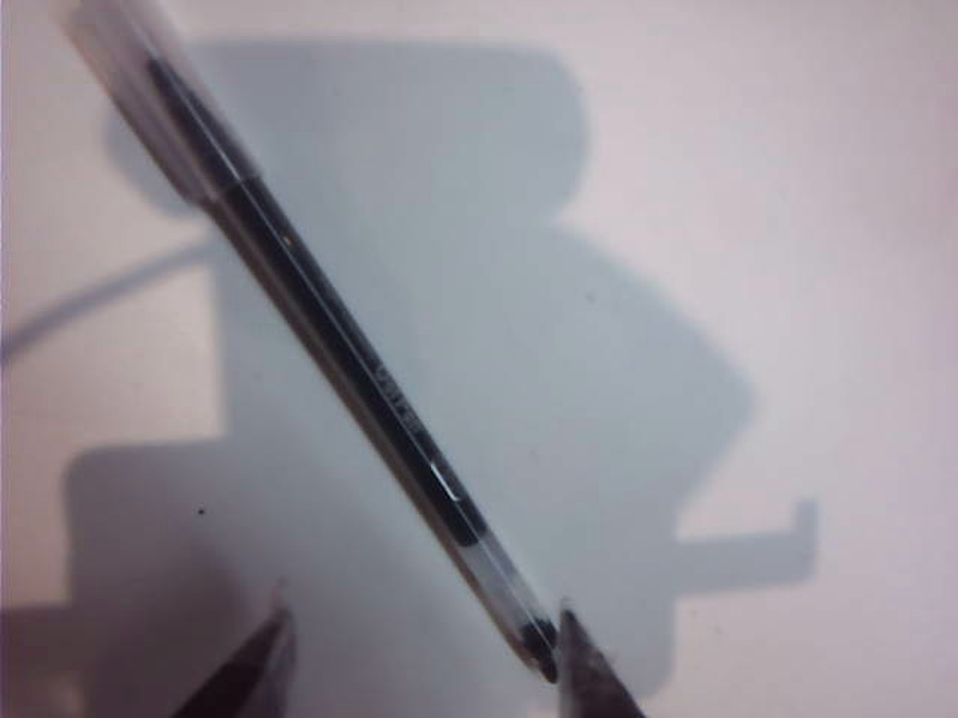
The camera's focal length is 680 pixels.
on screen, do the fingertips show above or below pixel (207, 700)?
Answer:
Above.
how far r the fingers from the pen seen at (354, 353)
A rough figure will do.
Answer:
Around 5 cm.
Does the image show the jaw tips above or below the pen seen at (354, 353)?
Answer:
Below.
